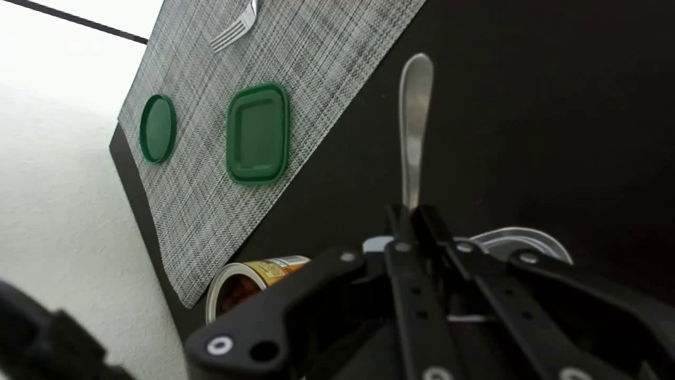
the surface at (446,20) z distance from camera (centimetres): 24
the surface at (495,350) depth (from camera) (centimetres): 9
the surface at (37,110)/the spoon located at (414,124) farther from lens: surface at (37,110)
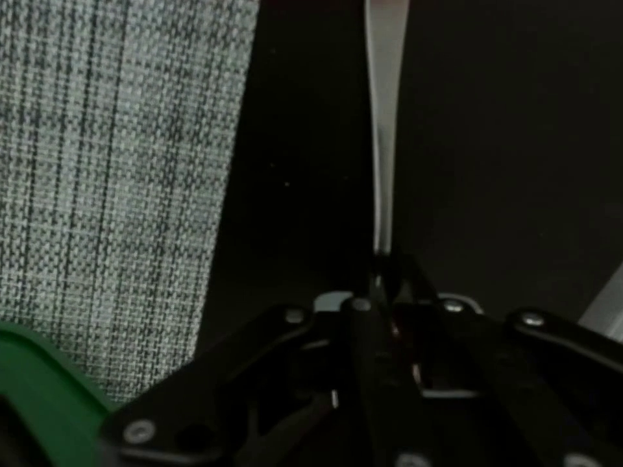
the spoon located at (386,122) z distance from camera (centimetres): 16
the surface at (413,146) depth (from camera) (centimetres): 17
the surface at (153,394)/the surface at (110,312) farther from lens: surface at (110,312)
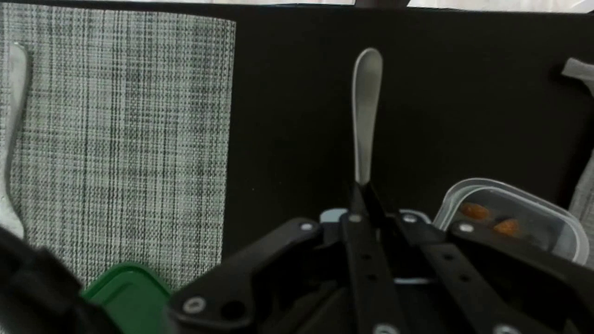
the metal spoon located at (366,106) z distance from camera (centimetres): 18
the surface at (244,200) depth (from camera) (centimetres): 25
